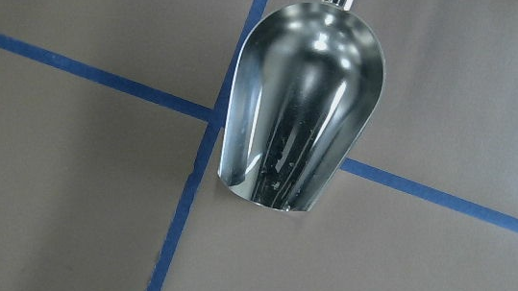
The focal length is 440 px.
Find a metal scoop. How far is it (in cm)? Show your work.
Position in the image: (303, 110)
Opposite edges: (247, 38), (383, 67)
Size in pixels = √((383 - 247)² + (67 - 38)²) = 139 px
Real size ≈ 9.0 cm
Depth = focal length × real size / size in pixels = 440 × 9.0 / 139 = 28.5 cm
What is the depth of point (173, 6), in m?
0.323
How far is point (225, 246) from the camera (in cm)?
32.1
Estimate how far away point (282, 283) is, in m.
0.323
